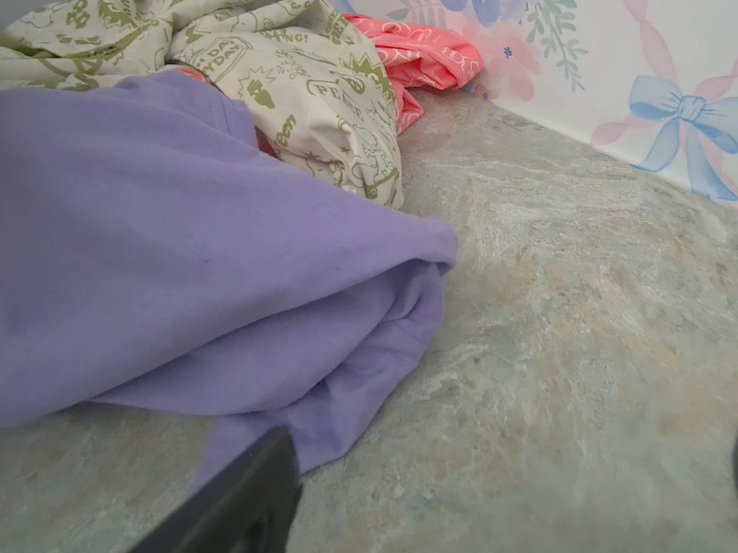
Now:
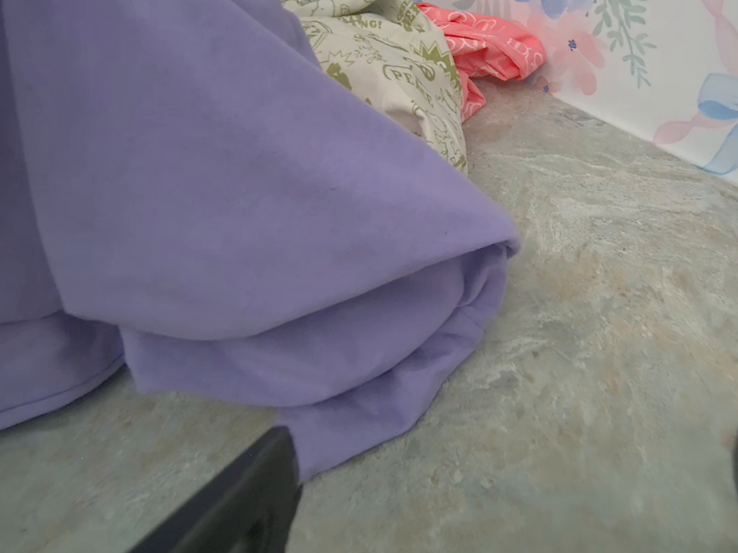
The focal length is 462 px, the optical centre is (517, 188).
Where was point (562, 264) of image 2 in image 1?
[502, 269]
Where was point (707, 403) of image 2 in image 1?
[643, 391]
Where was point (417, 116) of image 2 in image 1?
[344, 130]
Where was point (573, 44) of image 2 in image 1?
[509, 51]
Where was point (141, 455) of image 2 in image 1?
[50, 507]
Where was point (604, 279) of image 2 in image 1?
[544, 281]
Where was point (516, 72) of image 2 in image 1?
[453, 81]
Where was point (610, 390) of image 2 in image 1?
[551, 389]
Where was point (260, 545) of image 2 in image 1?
on the gripper
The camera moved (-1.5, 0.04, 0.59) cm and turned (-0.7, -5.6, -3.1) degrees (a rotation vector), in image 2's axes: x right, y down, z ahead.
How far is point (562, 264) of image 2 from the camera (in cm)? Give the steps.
Same point in image 1: (502, 269)
Lens distortion: small
Corrected for the turn = (502, 269) rotated by (0.7, 5.6, 3.1) degrees = (543, 264)
Parallax in x = 543 - 562 = -19 px
Pixels from centre = 543 - 517 = 26 px
Depth = (focal length * move right - pixels from centre * move ahead) / parallax = (462 * (-1.5) - 26 * 0.59) / (-19) = (-693 - 15.34) / (-19) = -708.34 / (-19) = 37.3 cm
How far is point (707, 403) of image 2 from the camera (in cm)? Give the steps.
Same point in image 1: (643, 391)
Lens distortion: small, but non-square pixels can throw off triangulation
Depth by eye ≈ 30.8 cm
